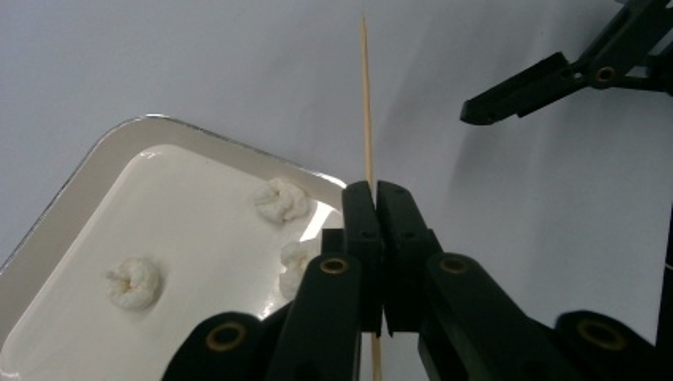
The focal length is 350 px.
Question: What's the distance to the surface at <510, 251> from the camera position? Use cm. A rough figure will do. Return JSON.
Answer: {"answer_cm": 16}

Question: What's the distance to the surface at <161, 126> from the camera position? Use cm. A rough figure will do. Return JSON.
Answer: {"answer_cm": 18}

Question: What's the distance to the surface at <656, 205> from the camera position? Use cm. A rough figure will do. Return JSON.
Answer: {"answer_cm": 17}

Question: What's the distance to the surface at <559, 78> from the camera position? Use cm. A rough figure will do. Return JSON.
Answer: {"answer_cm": 12}

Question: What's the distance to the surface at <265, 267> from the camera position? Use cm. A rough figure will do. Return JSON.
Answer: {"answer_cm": 17}

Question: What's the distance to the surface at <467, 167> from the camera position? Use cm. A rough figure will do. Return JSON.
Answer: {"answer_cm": 18}

